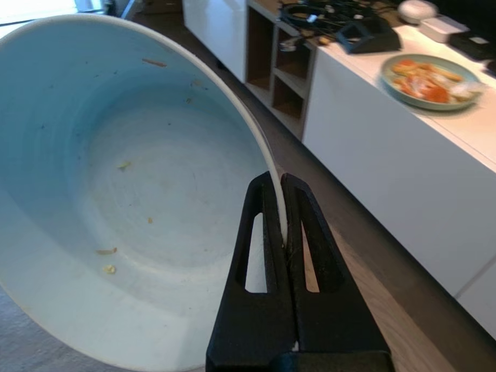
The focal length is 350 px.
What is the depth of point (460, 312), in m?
0.815
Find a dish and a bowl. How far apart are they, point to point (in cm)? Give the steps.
Dish: at (428, 82), depth ≈ 68.1 cm
Bowl: at (111, 153), depth ≈ 16.6 cm
Offset in the image plane ≈ 46.4 cm
Depth offset = 68.1 - 16.6 = 51.5 cm
Distance = sqrt(offset in the image plane^2 + depth offset^2) = sqrt(46.4^2 + 51.5^2) = 69.3 cm
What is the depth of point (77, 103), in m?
0.148
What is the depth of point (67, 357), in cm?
73.3
